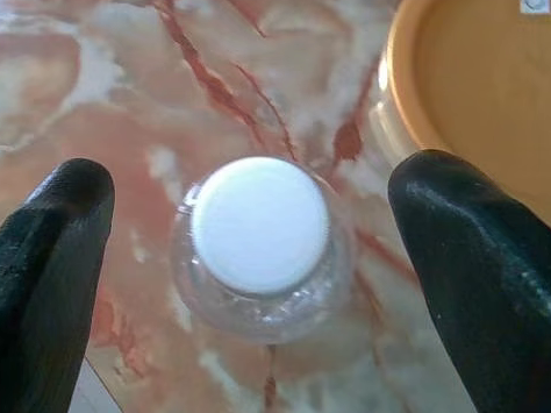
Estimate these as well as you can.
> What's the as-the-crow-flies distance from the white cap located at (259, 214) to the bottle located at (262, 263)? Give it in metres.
0.010 metres
